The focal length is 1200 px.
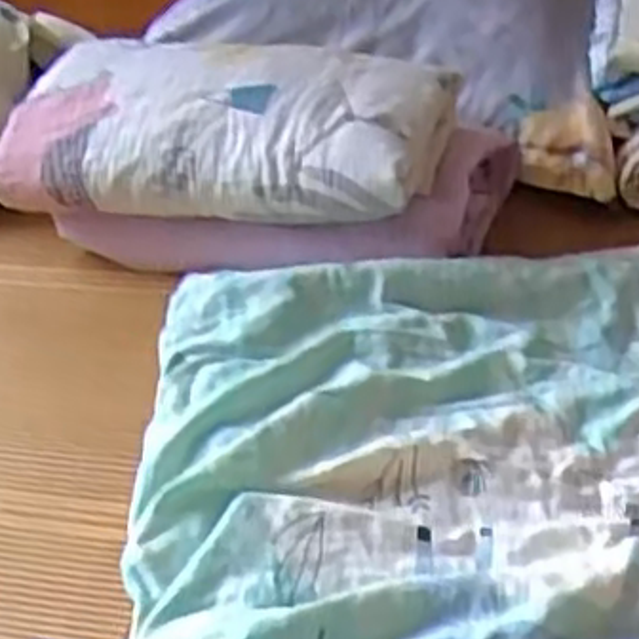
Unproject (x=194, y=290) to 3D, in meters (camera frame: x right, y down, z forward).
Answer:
(-0.121, -0.029, 1.157)

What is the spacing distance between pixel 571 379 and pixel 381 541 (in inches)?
9.67

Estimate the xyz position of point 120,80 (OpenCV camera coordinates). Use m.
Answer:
(-0.208, -0.249, 1.234)

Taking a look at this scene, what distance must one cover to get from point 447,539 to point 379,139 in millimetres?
398

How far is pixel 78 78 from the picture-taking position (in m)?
1.26

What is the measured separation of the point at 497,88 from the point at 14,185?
53.3 centimetres

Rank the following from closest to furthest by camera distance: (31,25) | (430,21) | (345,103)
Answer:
(345,103) → (430,21) → (31,25)

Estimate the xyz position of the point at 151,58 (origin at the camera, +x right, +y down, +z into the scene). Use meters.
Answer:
(-0.181, -0.281, 1.272)

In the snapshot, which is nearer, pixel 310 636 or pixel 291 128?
pixel 310 636

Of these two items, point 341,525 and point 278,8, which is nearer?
point 341,525

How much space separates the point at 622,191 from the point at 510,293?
9.05 inches

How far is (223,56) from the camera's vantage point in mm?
1256

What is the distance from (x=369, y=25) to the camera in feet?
4.57

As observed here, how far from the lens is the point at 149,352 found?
114.9 centimetres

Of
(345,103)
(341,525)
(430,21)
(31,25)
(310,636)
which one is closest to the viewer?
(310,636)

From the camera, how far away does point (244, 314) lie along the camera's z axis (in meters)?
1.11

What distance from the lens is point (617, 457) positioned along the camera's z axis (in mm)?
966

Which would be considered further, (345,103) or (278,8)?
(278,8)

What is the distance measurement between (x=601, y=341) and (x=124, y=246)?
20.12 inches

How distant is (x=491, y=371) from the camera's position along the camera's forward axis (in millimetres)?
1034

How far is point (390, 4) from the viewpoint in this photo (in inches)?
55.46

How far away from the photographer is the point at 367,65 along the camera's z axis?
121.1 cm

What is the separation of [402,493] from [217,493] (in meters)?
0.14
